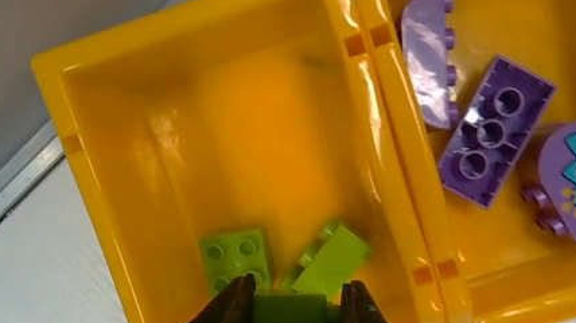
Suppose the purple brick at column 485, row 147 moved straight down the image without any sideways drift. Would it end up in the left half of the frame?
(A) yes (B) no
B
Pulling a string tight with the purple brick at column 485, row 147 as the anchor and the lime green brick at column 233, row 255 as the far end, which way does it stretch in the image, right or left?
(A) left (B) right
A
